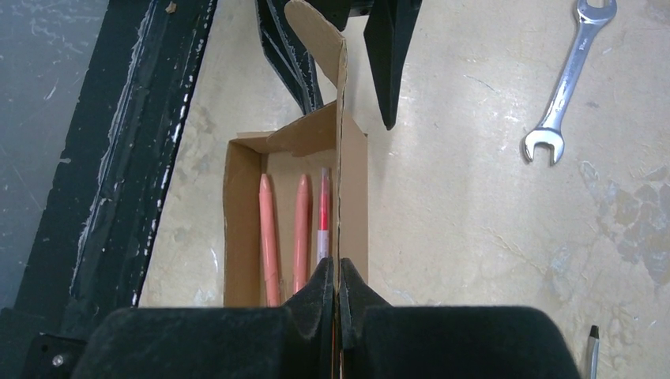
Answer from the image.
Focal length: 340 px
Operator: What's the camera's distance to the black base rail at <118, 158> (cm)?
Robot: Roughly 33.0 cm from the viewpoint.
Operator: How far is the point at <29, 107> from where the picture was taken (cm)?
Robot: Somewhere near 34.4 cm.
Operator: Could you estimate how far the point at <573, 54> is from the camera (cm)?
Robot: 30.5 cm.
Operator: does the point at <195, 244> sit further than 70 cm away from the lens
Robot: No.
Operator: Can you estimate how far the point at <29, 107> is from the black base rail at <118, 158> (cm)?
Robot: Straight line: 11.4 cm.
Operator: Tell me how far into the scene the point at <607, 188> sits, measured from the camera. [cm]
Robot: It's roughly 28.9 cm from the lens.
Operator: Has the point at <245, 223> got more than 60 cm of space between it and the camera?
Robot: No.
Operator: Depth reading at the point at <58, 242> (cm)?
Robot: 32.0 cm, roughly.
